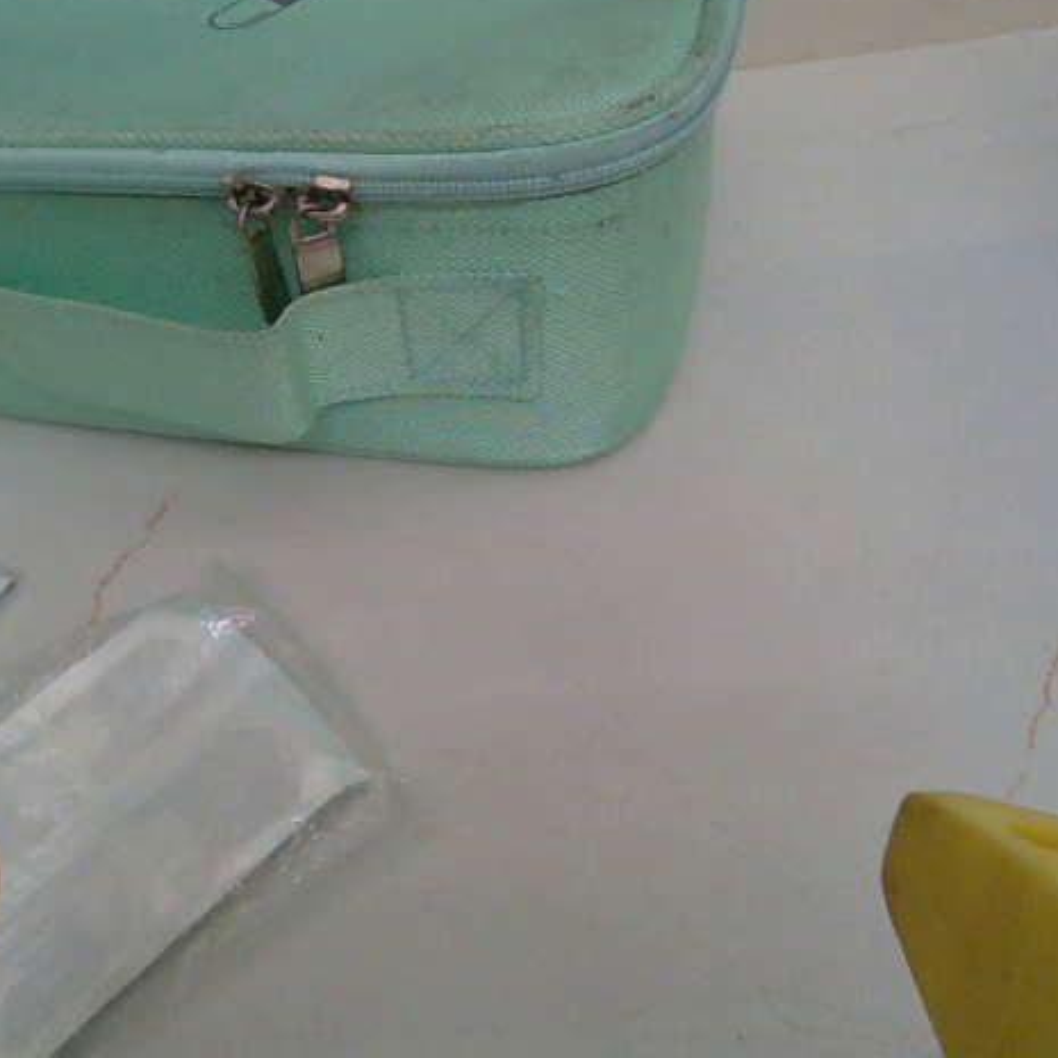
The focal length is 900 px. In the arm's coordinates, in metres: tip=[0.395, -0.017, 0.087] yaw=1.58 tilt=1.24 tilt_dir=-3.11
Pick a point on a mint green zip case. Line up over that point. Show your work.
Mint green zip case: pixel (369, 210)
Spot straight below the gripper: (479, 1039)
Gap right in the image ≈ -0.011 m
Gap up in the image ≈ 0.131 m
Image right, in the arm's axes = (cos(yaw), sin(yaw)) = (cos(1.58), sin(1.58)) = (-0.009, 1.000)
Image up, in the arm's axes = (-sin(yaw), cos(yaw)) = (-1.000, -0.009)
Move = gap right × image right + gap up × image up = -0.011 × (-0.009, 1.000) + 0.131 × (-1.000, -0.009) = (-0.131, -0.012) m
New position = tip + move = (0.395, -0.017) + (-0.131, -0.012) = (0.264, -0.029) m
Distance to move = √((-0.131)² + (-0.012)²) = 0.132 m
Already lined up (within 0.02 m)? 0.132 ≥ 0.02, so no
